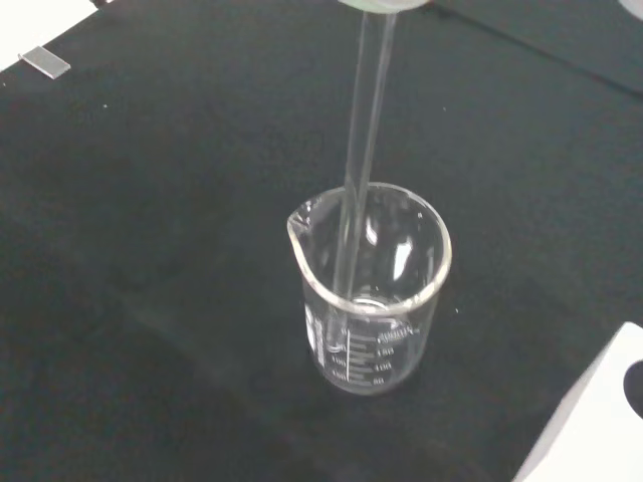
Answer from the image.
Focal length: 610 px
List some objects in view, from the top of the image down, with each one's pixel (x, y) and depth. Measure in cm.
1. white paper sheet: [25, 25]; 52.4 cm
2. clear glass beaker: [368, 342]; 27.6 cm
3. white box with hole: [595, 433]; 23.1 cm

